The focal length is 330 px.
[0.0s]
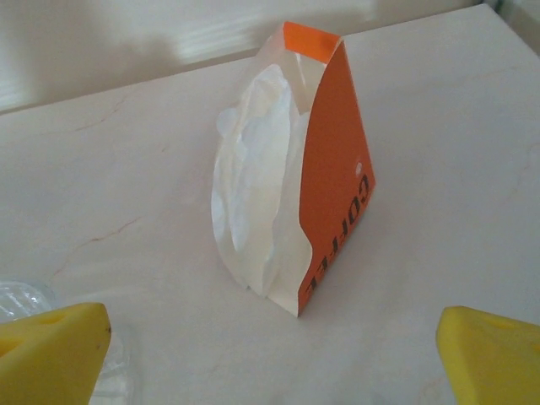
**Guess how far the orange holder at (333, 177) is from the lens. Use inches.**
7.7

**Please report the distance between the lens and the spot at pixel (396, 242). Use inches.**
9.7

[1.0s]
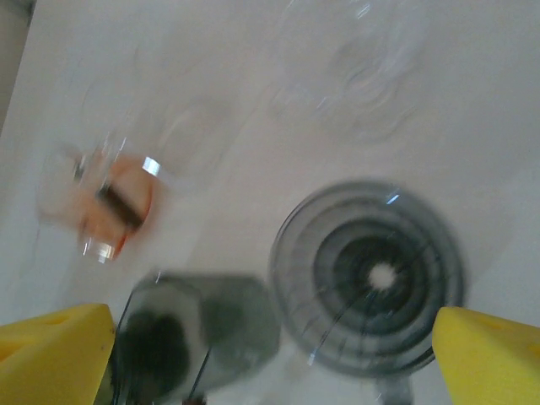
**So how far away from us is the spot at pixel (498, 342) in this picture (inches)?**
2.7

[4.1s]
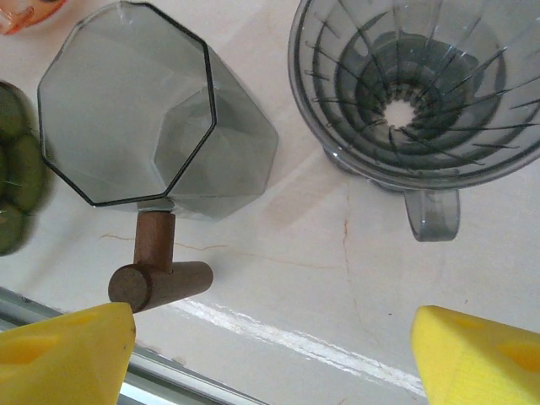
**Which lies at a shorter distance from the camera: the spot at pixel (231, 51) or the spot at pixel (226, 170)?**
spot at pixel (226, 170)

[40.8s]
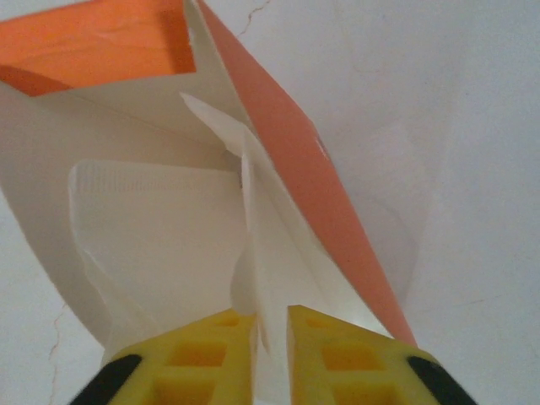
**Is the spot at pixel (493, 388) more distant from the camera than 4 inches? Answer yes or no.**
Yes

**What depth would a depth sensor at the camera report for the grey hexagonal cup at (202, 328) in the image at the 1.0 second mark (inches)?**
7.6

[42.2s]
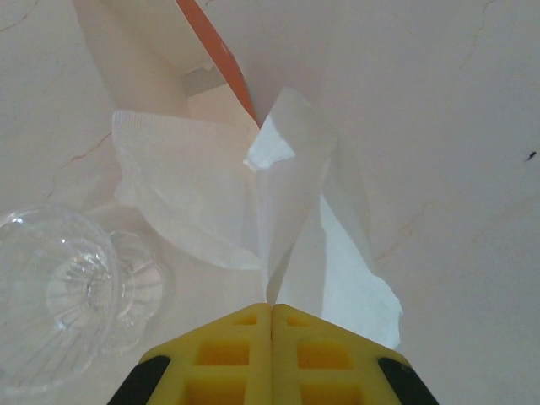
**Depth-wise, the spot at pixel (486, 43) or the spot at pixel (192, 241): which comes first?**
spot at pixel (192, 241)

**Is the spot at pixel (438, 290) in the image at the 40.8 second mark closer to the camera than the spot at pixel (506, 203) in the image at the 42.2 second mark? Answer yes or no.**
Yes

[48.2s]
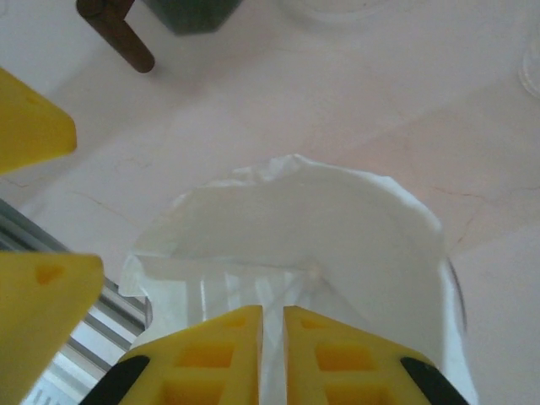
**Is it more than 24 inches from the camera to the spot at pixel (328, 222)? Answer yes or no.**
No

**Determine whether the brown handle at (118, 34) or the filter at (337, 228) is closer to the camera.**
brown handle

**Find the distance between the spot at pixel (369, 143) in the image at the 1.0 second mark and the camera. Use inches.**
10.8

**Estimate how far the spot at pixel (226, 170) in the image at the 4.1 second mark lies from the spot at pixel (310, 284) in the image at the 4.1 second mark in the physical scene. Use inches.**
3.8

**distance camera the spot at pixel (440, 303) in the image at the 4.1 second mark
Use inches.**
7.4

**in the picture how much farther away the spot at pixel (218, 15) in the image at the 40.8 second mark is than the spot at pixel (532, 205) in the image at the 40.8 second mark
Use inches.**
1.2

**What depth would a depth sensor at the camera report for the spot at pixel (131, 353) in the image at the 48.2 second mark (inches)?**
2.6

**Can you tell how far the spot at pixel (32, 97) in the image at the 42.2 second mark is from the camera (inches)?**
12.3

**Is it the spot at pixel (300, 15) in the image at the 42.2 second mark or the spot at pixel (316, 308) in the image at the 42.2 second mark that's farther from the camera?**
spot at pixel (300, 15) in the image at the 42.2 second mark

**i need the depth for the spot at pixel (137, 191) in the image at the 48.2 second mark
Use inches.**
11.6

